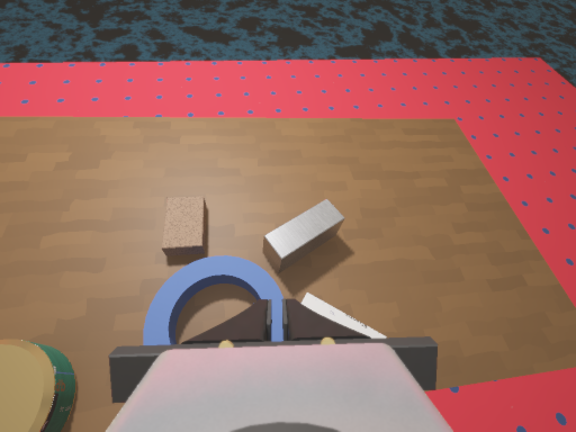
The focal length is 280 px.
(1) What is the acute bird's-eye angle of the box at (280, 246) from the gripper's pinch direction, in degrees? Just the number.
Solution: 35
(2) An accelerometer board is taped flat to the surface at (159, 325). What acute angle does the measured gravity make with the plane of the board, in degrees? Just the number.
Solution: 90
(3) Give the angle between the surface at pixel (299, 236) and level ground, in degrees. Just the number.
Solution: 1
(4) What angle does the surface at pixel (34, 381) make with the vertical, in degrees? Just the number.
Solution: 90
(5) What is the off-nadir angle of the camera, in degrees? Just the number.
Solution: 32
